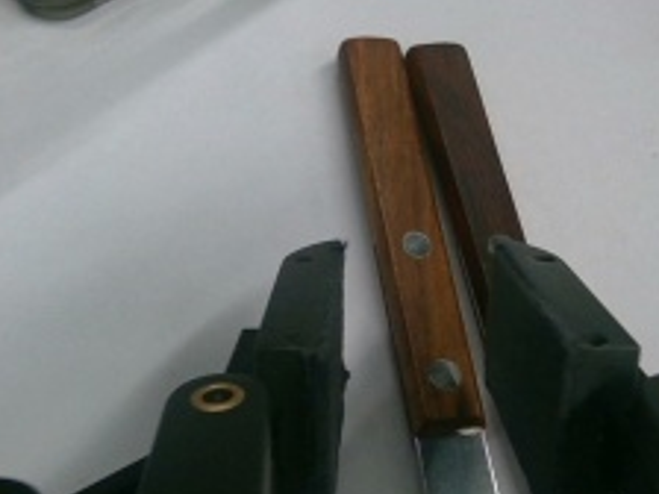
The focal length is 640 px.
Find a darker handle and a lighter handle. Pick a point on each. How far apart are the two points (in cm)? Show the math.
Darker handle: pixel (463, 122), depth ≈ 14.8 cm
Lighter handle: pixel (404, 195), depth ≈ 13.6 cm
Difference in the image plane ≈ 2.3 cm
Depth difference = 14.8 − 13.6 = 1.2 cm
Total distance = √(difference in the image plane² + depth difference²) = √(2.3² + 1.2²) = 2.6 cm
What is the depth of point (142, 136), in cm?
14.8
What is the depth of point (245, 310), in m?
0.13
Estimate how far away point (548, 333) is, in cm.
7.6
